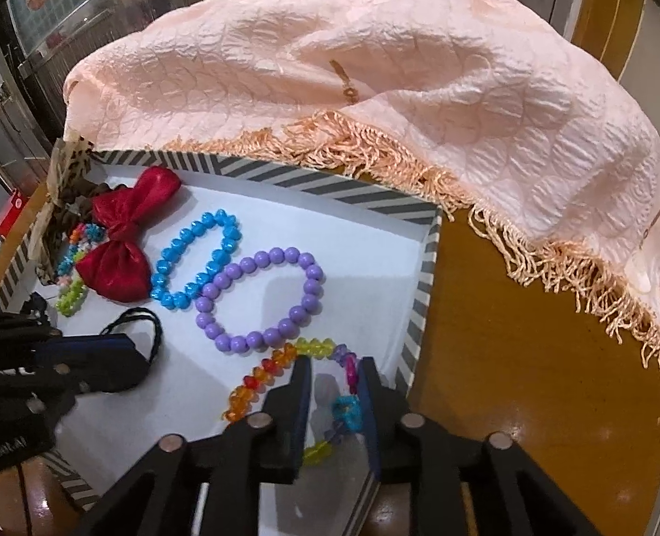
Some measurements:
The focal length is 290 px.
<question>How far does pixel (267,236) sit from pixel (361,157)? I need it in cm. No need to be exact.</question>
<answer>10 centimetres</answer>
<question>Let me know the depth of pixel (171,408). I need it in cm. No need to be exact.</question>
<answer>13 centimetres</answer>
<question>Please determine how far apart pixel (405,404) and pixel (263,127) are. I need it in cm. No need to be exact.</question>
<answer>25 centimetres</answer>
<question>Checking: how far is pixel (361,157) from my camera right now? I need it in cm. No need to be exact.</question>
<answer>22 centimetres</answer>
<question>how far away is pixel (130,374) from the camera in this shot
I need it in cm. No need to be exact.</question>
<answer>13 centimetres</answer>
<question>Estimate the true distance between pixel (171,408) and pixel (130,374). I need it in cm. No need to be exact.</question>
<answer>3 centimetres</answer>
<question>Is pixel (405,404) at less than 4 centimetres from the camera? (Y/N)</question>
<answer>N</answer>
